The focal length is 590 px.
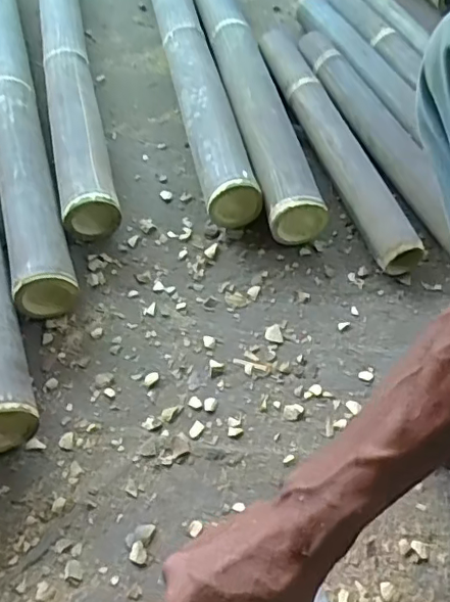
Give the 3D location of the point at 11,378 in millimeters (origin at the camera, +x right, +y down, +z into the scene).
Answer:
(-239, 87, 667)

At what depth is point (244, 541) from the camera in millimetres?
359

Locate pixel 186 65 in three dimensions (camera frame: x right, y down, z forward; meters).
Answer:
(-0.067, -0.407, 1.014)

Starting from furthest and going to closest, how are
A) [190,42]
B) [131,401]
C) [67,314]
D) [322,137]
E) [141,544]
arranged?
[190,42] → [322,137] → [67,314] → [131,401] → [141,544]

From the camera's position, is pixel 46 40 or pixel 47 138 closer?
pixel 47 138

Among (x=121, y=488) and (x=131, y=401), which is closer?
(x=121, y=488)

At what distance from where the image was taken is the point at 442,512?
0.608 metres

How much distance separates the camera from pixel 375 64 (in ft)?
3.235

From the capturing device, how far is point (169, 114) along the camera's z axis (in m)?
1.044

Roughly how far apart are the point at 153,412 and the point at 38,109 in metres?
0.627

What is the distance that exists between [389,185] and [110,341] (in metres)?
0.461

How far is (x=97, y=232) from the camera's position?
86.9 centimetres

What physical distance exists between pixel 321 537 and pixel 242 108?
0.740m

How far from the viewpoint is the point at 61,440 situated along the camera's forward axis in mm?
701

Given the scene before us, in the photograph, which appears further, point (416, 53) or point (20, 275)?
point (416, 53)

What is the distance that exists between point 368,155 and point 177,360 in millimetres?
425

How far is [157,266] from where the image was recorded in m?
0.855

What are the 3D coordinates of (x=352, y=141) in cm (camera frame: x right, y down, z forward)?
(19.6, -24.4, 88.7)

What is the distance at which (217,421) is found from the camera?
2.275ft

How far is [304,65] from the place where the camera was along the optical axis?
3.259 feet

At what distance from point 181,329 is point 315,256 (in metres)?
0.223

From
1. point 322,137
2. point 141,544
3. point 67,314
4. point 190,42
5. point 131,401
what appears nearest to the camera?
point 141,544
